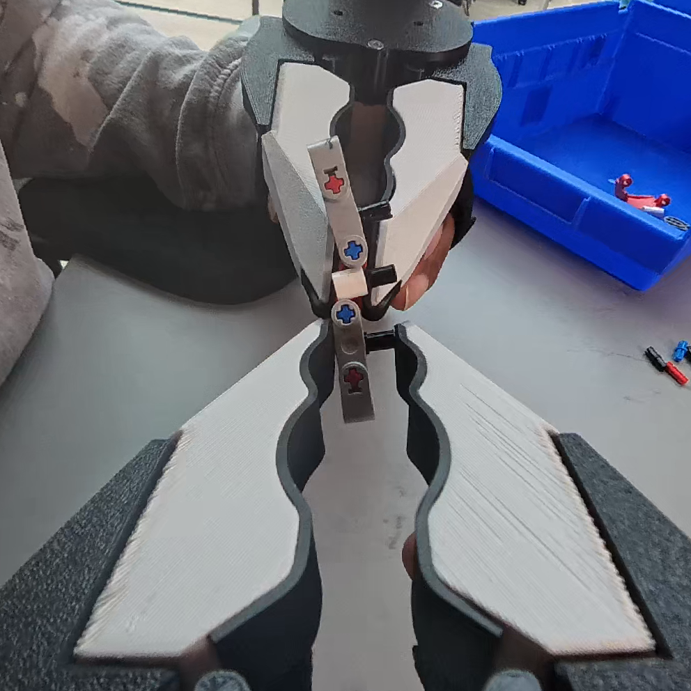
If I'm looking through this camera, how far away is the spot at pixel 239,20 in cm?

287 cm

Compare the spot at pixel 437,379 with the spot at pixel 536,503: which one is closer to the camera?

the spot at pixel 536,503

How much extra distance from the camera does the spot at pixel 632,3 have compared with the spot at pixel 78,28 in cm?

20 cm

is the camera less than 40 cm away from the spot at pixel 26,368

yes

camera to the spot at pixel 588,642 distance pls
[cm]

6 cm

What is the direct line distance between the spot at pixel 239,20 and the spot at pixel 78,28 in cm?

290 cm

